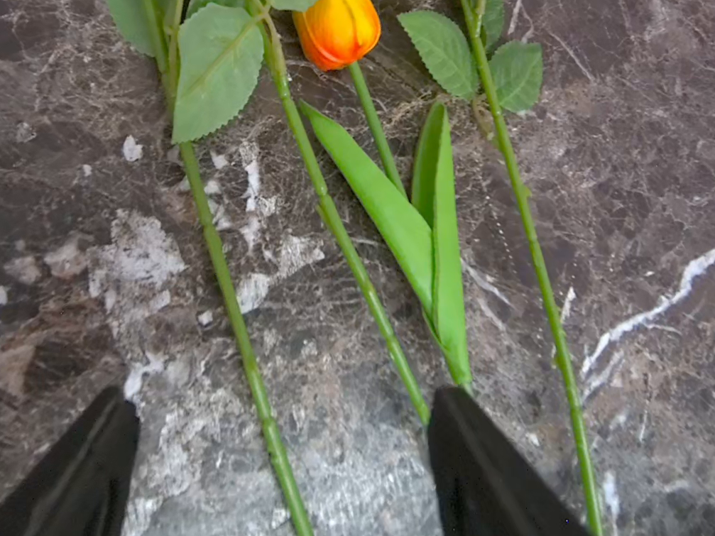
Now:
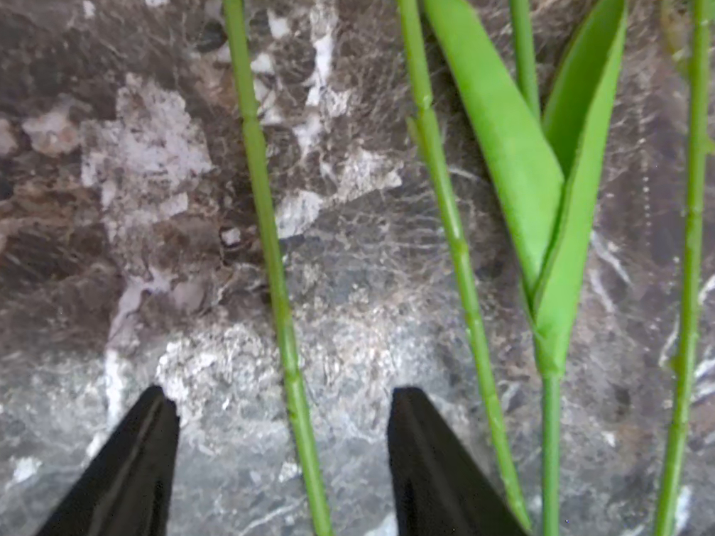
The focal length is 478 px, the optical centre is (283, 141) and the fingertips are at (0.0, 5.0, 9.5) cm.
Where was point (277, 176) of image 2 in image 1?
[234, 266]
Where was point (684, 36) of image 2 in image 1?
[492, 124]
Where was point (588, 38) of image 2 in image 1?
[429, 135]
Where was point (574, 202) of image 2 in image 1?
[441, 243]
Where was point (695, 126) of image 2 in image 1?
[514, 180]
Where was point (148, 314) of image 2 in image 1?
[148, 392]
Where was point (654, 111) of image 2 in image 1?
[489, 176]
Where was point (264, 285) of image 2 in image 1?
[235, 352]
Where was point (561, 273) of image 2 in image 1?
[446, 297]
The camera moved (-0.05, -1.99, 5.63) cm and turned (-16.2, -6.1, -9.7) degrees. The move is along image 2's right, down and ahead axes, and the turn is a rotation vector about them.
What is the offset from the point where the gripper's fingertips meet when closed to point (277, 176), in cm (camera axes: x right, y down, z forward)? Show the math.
Match in image 1: (234, 266)
Lens distortion: small, but non-square pixels can throw off triangulation
Estimated depth ~ 13.7 cm
Right of the camera = (x - centre x) * depth / focal length = (277 - 283) * 13.7 / 478 = -0.2 cm
Down from the camera = (y - centre y) * depth / focal length = (176 - 141) * 13.7 / 478 = 1.0 cm
Offset = (right, down, depth) - fingertips = (-0.2, 1.0, 13.7) - (0.0, 5.0, 9.5) = (-0.2, -4.0, 4.2) cm
Between the fingers? no
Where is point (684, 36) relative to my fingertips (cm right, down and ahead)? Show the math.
Match in image 1: (492, 124)
Lens distortion: small
Without the rotation = (492, 124) rotated by (16.2, 6.1, 9.7) degrees = (578, 24)
Parallax in x = 578 - 684 = -106 px
Pixels from centre = 578 - 283 = 295 px
Depth = (focal length * move right - pixels from centre * move ahead) / parallax = (478 * (-0.05) - 295 * 5.63) / (-106) = (-23.9 - 1660.85) / (-106) = -1684.75 / (-106) = 15.9 cm
Right of the camera ~ 13.4 cm
Down from the camera ~ -3.3 cm
Offset = (right, down, depth) - fingertips = (13.4, -3.3, 15.9) - (0.0, 5.0, 9.5) = (13.4, -8.3, 6.4) cm
Between the fingers? no
